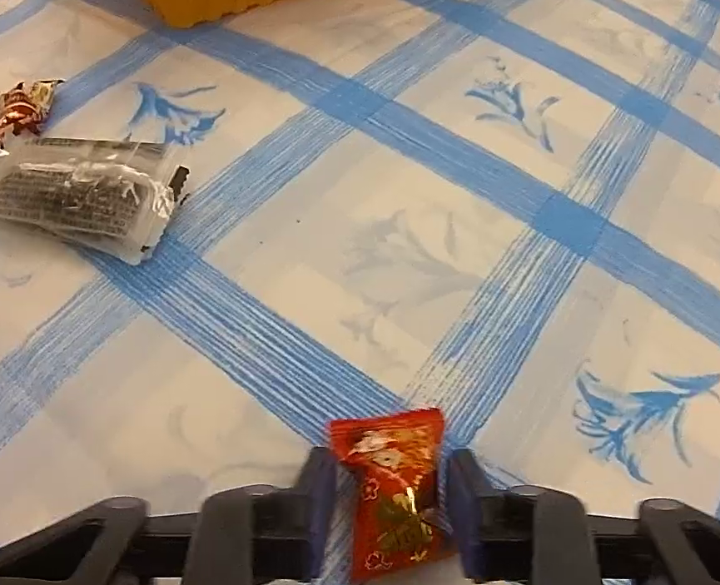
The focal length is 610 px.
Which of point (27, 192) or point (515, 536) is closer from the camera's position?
point (515, 536)

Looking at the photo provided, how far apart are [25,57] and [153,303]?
0.632ft

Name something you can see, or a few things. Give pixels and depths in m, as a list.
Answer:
- foil snack (22, 114): 0.234 m
- red-wrapped candy (396, 505): 0.142 m
- pack (84, 193): 0.204 m

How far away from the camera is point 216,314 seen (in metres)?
0.20

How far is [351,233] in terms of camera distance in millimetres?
228

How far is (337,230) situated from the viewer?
22.8 centimetres

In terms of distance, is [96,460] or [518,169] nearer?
[96,460]

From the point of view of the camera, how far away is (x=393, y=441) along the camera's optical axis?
5.88 inches

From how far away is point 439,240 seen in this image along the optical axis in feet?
0.75

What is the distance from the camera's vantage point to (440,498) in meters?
0.15

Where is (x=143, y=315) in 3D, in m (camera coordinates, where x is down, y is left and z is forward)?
(0.007, 0.073, 0.200)

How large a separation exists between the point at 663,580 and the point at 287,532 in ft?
0.18

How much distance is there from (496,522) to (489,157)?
0.20 meters

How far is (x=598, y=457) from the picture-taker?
0.601ft

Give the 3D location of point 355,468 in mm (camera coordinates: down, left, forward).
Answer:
(43, 1, 147)

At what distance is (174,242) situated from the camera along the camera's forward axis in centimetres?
21.9

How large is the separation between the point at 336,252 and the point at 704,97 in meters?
0.26
